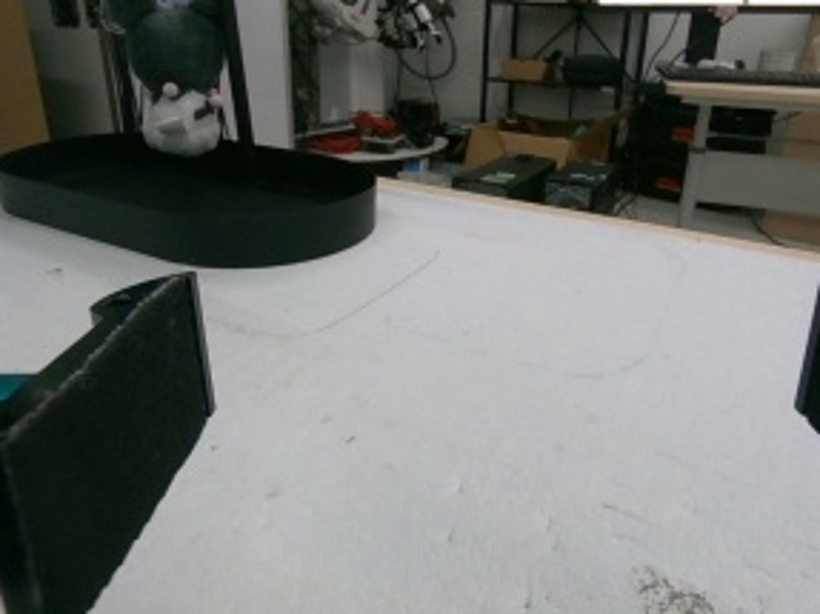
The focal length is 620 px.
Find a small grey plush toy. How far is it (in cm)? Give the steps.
Position in the image: (172, 35)
Opposite edges: (131, 65), (222, 37)
Span in the image = sqrt((222 - 131)**2 + (65 - 37)**2) = 95 px
Real span ~ 6.4 cm
Distance from the camera = focal length * real span / span in the image = 620 * 6.4 / 95 = 41.8 cm
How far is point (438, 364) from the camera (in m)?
0.253
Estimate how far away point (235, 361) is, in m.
0.253
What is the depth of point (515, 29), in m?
3.269
